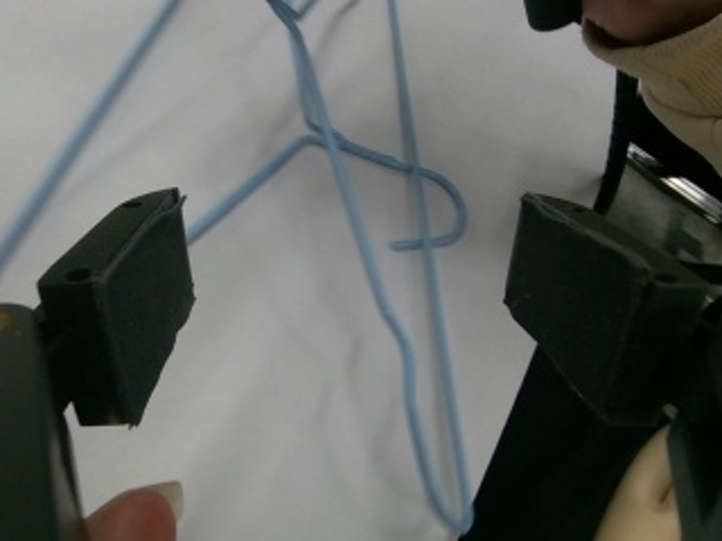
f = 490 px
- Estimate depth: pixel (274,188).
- 9.7 in
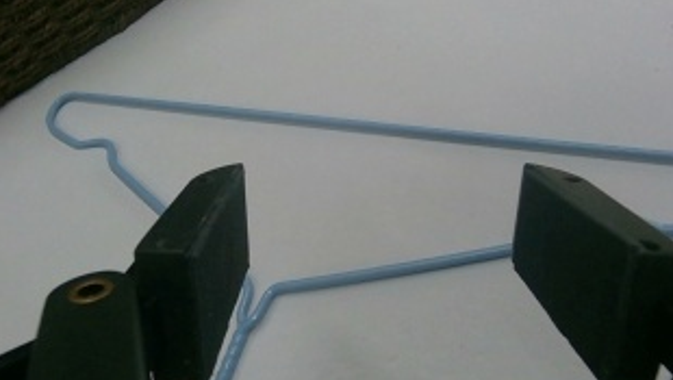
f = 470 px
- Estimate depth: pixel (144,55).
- 13.2 in
